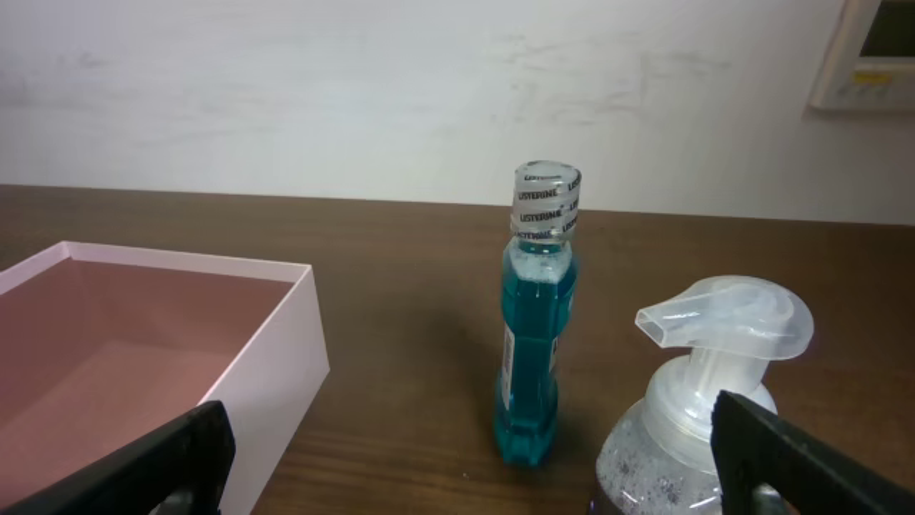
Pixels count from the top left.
To grasp the blue mouthwash bottle at column 538, row 259, the gripper must open about 0.031m.
The real-world distance between the small bottle at column 735, row 316 and the blue mouthwash bottle at column 538, row 259 is approximately 0.092m.
